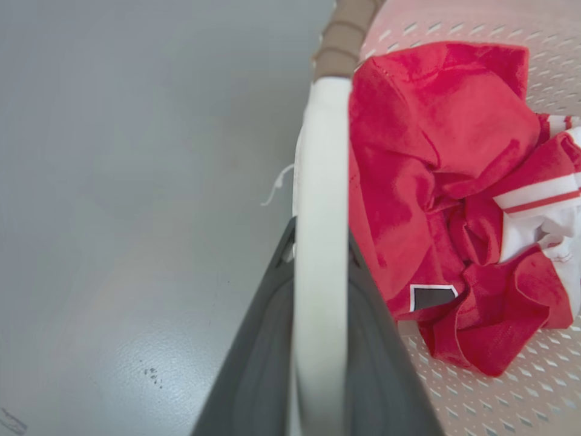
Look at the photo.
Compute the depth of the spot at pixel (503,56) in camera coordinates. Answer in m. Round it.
Approximately 0.15 m.
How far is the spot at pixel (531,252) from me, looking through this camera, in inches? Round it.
It's 7 in away.
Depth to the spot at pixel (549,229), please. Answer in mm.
It's roughly 179 mm from the lens.
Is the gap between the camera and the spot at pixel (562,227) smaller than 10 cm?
No
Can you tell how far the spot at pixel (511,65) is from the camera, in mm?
I'd estimate 154 mm.
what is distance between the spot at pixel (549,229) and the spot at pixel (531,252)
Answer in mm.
That's roughly 19 mm.
